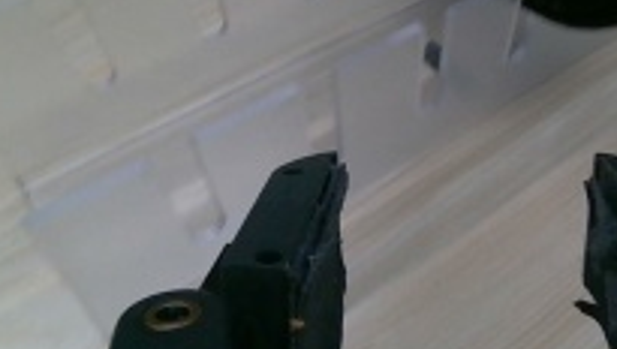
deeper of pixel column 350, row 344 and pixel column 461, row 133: pixel column 461, row 133
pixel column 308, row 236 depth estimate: 8.4 cm
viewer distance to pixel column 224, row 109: 23.9 cm
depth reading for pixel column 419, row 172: 22.7 cm
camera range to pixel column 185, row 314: 7.5 cm
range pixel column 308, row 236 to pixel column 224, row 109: 16.1 cm
